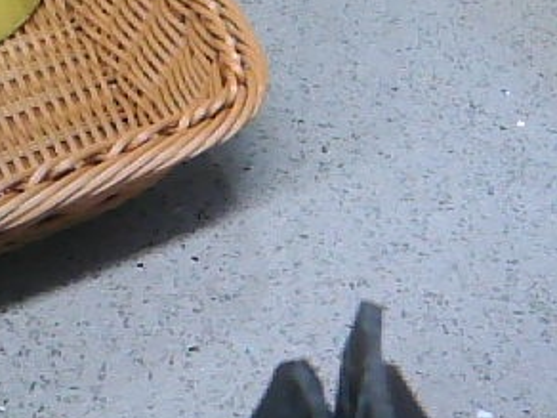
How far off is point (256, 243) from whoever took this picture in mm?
353 mm, roughly.
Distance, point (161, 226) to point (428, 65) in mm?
~140 mm
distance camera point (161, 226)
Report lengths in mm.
357 mm, roughly.
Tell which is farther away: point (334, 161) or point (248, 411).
It's point (334, 161).
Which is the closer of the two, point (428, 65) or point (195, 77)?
point (195, 77)
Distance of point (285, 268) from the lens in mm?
The camera is 346 mm from point (285, 268).
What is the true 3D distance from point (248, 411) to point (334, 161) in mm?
My estimate is 112 mm.
